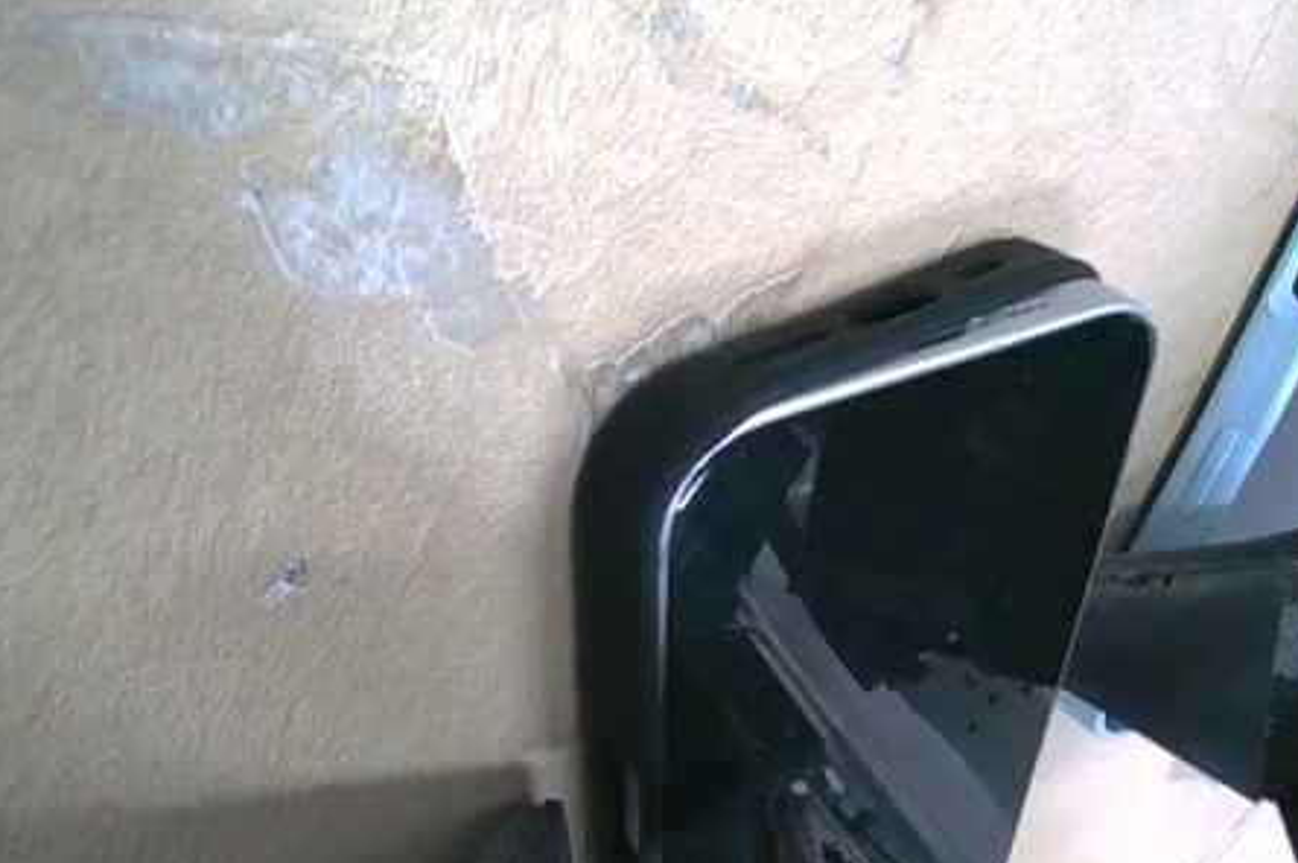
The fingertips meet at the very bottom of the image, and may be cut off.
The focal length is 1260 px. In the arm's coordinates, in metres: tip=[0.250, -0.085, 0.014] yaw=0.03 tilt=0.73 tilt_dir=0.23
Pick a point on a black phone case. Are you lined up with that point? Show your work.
Black phone case: pixel (695, 400)
Where the gripper would land, going straight down: (662, 821)
Offset right in the picture ≈ 0.009 m
Offset up in the picture ≈ 0.053 m
Picture right, in the arm's axes = (cos(yaw), sin(yaw)) = (cos(0.03), sin(0.03)) = (1.000, 0.030)
Picture up, in the arm's axes = (-sin(yaw), cos(yaw)) = (-0.030, 1.000)
Move = offset right × picture right + offset up × picture up = 0.009 × (1.000, 0.030) + 0.053 × (-0.030, 1.000) = (0.007, 0.053) m
Goal = tip + move = (0.250, -0.085) + (0.007, 0.053) = (0.257, -0.032) m
Length of the move = √(0.007² + 0.053²) = 0.053 m
Lined up (within 0.02 m)? 0.053 ≥ 0.02, so no
